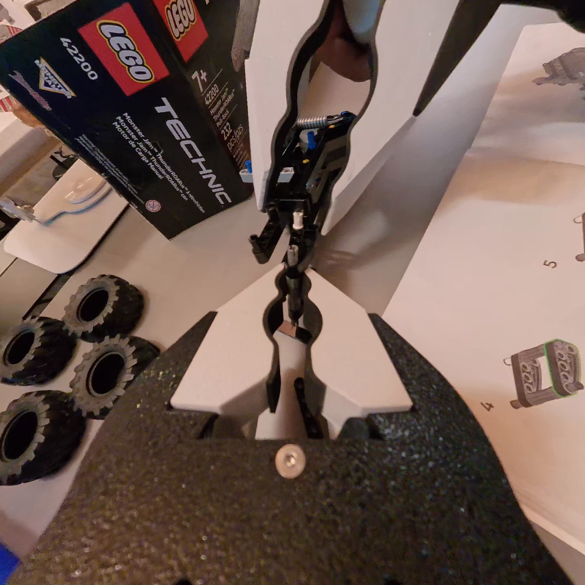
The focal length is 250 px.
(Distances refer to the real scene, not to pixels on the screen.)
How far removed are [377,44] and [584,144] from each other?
0.596 feet

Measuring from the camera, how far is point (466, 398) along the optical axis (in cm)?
12.7

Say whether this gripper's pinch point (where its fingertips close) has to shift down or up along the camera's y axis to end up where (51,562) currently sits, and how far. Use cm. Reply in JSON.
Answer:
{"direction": "down", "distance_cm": 5.9}

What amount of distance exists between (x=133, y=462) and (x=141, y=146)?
196mm

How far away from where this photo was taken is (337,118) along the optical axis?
18.3 cm

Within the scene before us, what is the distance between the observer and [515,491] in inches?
4.27

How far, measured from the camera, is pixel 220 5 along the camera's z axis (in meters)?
0.159

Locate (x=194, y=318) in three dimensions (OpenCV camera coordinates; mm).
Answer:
(-78, 21, 194)

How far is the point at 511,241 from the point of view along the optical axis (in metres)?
0.142

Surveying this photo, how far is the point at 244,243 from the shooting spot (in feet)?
0.699

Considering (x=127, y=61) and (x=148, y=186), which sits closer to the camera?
(x=127, y=61)

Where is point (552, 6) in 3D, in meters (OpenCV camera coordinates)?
(0.162, -0.177, 0.152)

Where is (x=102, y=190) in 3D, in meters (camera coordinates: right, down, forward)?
(-0.229, -0.124, 0.297)

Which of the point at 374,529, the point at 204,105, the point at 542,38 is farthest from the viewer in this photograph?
the point at 542,38

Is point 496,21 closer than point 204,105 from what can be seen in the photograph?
No

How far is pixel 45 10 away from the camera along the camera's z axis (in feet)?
0.459

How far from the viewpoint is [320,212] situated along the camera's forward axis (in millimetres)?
151

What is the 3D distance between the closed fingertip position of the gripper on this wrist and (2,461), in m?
0.220

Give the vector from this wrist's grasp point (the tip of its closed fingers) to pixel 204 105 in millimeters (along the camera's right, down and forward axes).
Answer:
(-59, -112, 13)

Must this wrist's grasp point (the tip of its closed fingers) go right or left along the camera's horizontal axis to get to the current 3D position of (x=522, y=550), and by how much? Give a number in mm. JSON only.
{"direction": "right", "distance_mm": 39}

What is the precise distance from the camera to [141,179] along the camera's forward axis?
0.618 feet

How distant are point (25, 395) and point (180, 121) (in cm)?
21.8

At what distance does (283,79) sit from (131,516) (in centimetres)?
14.6

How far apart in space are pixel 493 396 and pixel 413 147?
19.5 cm

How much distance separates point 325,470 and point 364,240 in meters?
0.161

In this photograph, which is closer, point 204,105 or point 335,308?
point 335,308

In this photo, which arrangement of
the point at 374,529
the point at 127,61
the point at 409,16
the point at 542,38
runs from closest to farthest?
the point at 374,529 < the point at 409,16 < the point at 127,61 < the point at 542,38
